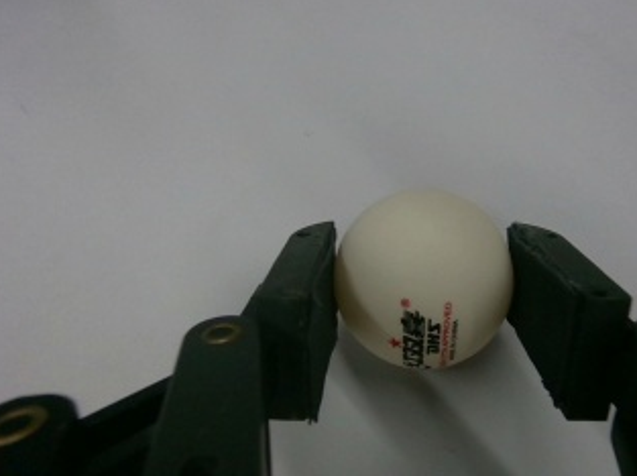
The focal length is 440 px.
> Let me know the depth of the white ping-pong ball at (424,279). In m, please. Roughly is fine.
0.08 m
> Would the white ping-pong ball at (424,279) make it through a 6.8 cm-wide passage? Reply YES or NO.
YES
